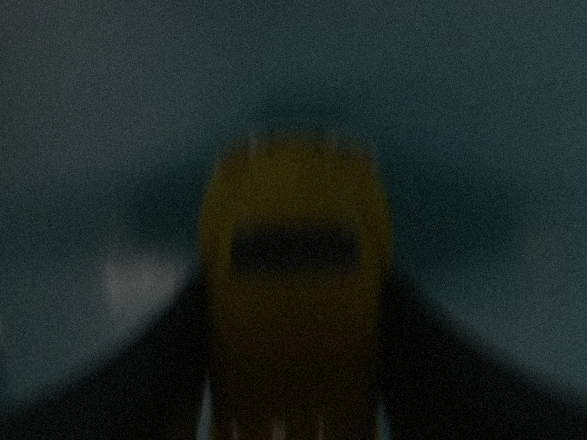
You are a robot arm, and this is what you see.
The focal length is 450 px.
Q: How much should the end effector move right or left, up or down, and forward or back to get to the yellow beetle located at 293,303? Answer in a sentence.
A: Seen from the gripper's frame, the fingertips reach the yellow beetle located at 293,303 by moving 0.0 cm right, 2.1 cm up and 2.0 cm back.
